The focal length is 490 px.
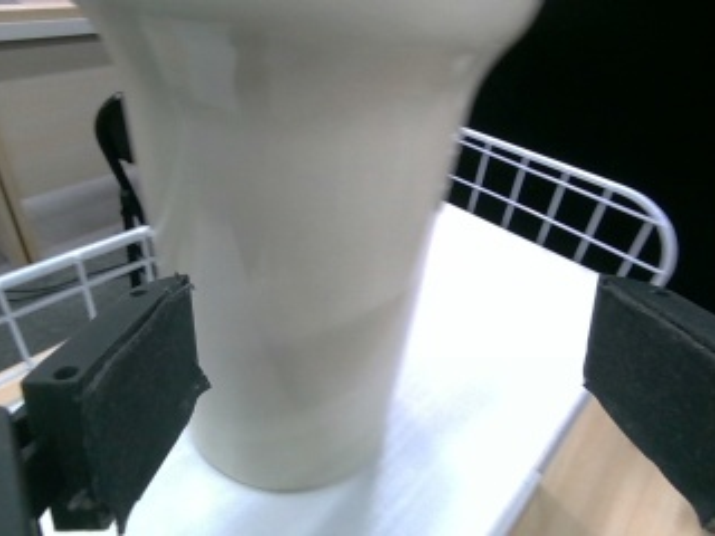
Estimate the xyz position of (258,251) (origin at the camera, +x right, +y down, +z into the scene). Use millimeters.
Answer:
(-26, -4, 126)

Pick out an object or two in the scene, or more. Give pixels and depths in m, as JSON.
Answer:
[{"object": "tumbler", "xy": [304, 222], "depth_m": 0.122}]

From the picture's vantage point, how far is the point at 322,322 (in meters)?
0.142

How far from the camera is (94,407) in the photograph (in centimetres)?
6.2

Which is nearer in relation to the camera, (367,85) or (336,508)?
(367,85)

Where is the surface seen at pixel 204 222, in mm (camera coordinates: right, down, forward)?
(-40, -12, 126)

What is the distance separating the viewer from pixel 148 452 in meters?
0.076

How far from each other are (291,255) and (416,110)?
0.048 m

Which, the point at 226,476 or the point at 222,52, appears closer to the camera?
the point at 222,52

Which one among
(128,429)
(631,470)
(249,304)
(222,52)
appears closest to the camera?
(128,429)

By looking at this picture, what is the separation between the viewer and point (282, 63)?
0.098 meters

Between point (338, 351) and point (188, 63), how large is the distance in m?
0.090

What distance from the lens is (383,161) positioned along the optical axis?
120 millimetres

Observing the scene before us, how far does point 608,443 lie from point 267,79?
460mm

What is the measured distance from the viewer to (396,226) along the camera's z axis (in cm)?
13.5

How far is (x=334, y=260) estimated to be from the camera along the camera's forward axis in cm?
13.1

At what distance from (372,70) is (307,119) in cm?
1.7

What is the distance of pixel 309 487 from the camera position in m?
0.182
